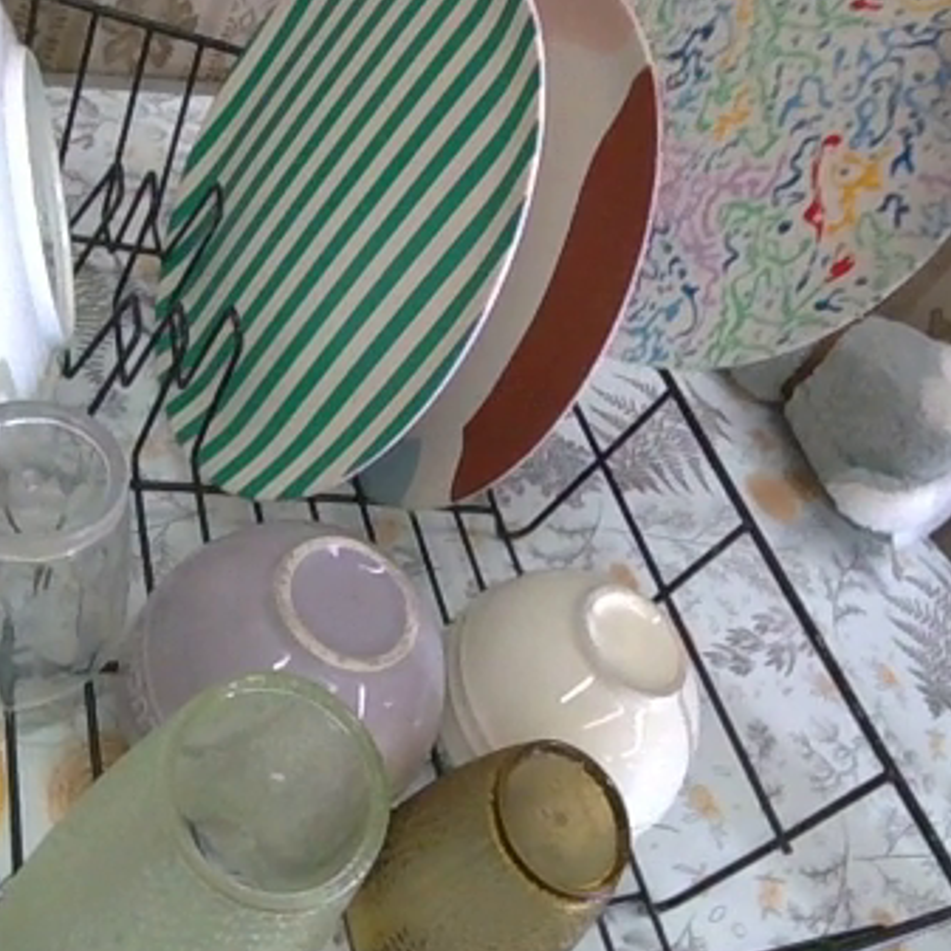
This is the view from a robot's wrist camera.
If a laser pointer's dot moved from the amber cup to the frosted tumbler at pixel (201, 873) on a screen displaying this picture, would it travel right or left?
Left.

Which way should the frosted tumbler slide to reach the farther side edge of the photo, right or left?
Right.

